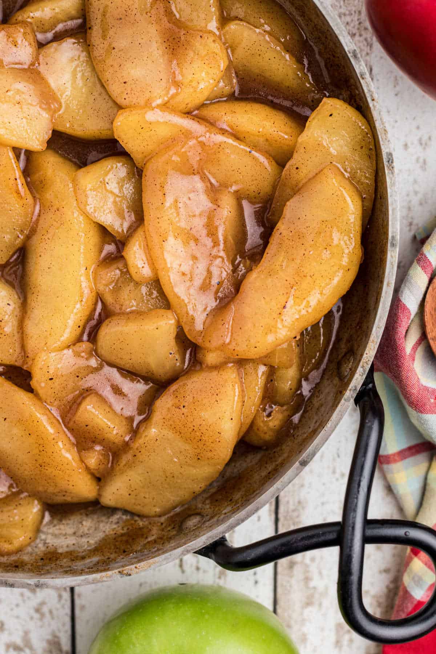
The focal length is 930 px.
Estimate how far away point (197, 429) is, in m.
0.32
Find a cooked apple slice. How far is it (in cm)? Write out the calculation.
Position in the image: (59, 259)
Endpoints: (57, 348), (59, 156)
Size in the image = sqrt((59 - 57)^2 + (348 - 156)^2) = 192 px
True size ≈ 6.6 cm
Depth = focal length * true size / size in the image = 930 * 6.6 / 192 = 32.0 cm
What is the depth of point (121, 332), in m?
0.32
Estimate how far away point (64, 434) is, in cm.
32.6
